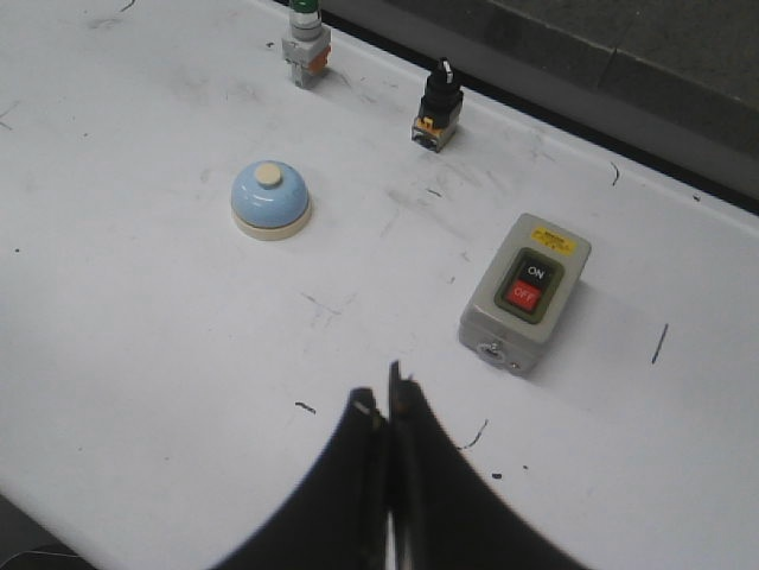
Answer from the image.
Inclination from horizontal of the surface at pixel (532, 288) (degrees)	2
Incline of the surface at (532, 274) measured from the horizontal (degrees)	0
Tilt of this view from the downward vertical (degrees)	31
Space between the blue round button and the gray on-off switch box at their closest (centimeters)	14.2
